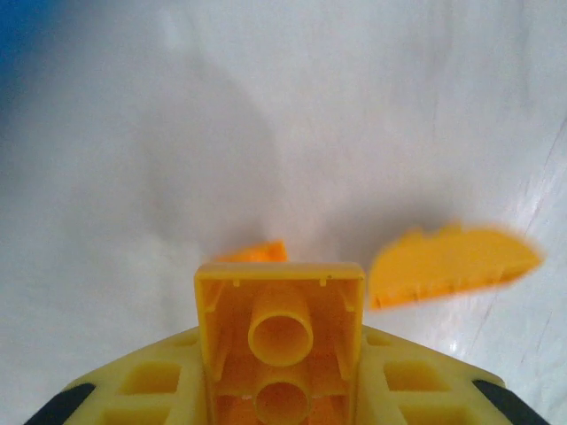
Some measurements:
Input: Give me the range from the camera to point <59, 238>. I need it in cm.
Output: About 16.8 cm.
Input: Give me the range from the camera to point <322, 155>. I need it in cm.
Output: About 15.7 cm.
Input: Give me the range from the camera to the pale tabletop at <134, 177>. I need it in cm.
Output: About 16.2 cm.
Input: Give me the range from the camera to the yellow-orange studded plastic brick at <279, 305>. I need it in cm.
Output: About 6.4 cm.
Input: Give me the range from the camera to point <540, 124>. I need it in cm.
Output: About 15.0 cm.
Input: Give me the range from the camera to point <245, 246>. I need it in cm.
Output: About 16.4 cm.
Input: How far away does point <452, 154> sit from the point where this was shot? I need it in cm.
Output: About 15.3 cm.
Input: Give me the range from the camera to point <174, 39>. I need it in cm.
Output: About 15.4 cm.
